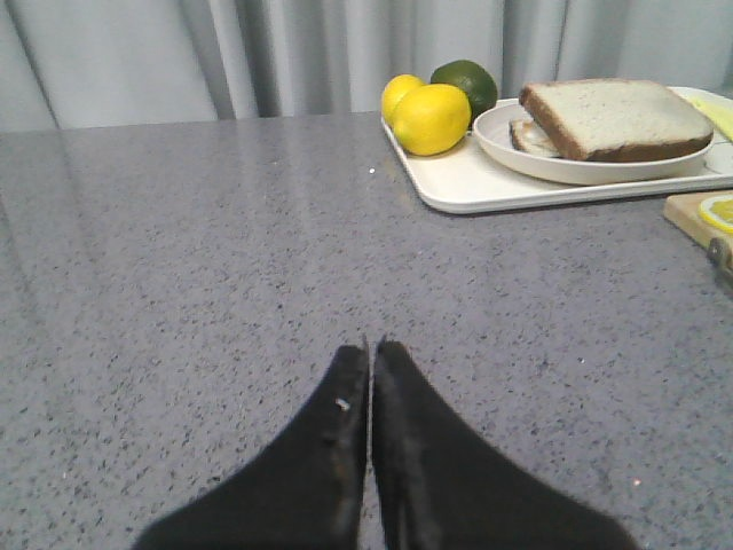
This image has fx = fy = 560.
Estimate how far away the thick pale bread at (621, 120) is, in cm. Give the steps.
Physical span ≈ 14.2 cm
Endpoints: (535, 120), (708, 120)
Span in the image = 708 − 535 = 173 px
Depth = focal length × physical span / span in the image = 560 × 14.2 / 173 = 46.0 cm
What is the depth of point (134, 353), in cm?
29.5
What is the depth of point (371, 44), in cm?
65.8
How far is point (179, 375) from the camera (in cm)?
27.8
